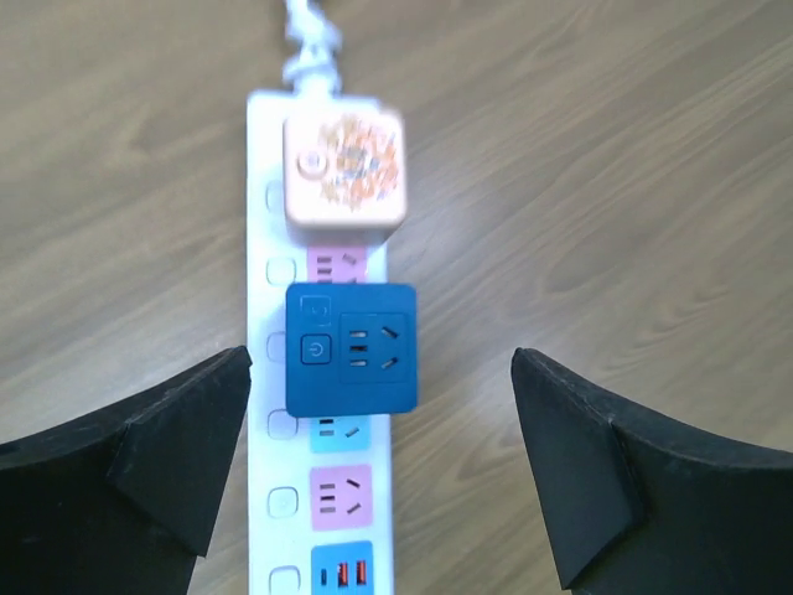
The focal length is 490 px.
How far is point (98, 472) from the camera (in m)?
0.076
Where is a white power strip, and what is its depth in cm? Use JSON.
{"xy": [285, 538], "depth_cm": 25.8}
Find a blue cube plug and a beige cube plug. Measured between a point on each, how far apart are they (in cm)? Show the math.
Blue cube plug: at (351, 331), depth ≈ 21.2 cm
Beige cube plug: at (345, 192), depth ≈ 21.8 cm
Offset across the image ≈ 6.2 cm
Depth offset = 21.8 - 21.2 = 0.6 cm
Distance = √(offset across the image² + depth offset²) = √(6.2² + 0.6²) = 6.2 cm
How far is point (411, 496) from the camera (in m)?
0.304
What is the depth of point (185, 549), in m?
0.106
